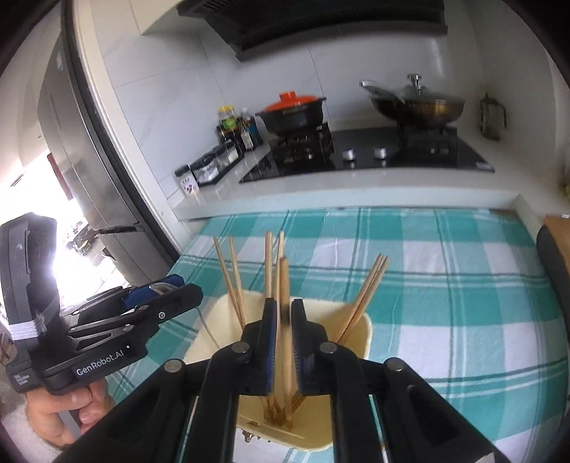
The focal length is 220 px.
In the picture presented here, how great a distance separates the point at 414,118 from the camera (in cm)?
43.2

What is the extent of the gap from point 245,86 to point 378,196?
85.5 centimetres

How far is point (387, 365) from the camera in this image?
6.6 centimetres

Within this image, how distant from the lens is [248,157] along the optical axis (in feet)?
2.819

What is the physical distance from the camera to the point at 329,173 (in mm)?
528

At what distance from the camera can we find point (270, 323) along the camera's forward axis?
9.6cm

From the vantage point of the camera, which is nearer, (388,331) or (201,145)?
(388,331)

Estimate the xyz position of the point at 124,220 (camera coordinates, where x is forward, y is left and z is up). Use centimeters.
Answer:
(79.2, 70.1, 11.3)

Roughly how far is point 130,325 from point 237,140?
0.959 meters

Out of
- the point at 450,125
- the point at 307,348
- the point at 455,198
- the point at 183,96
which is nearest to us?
the point at 307,348

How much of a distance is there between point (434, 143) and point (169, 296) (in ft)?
2.325

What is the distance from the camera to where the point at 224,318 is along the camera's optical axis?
22.4 cm

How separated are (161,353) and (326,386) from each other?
1.284 ft

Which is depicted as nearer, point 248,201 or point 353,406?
point 353,406

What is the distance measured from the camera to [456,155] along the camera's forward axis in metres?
0.429

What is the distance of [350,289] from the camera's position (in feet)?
1.091

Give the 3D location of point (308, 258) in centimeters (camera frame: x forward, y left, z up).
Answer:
(41.2, -5.2, -2.4)

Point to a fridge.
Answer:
[78, 142]
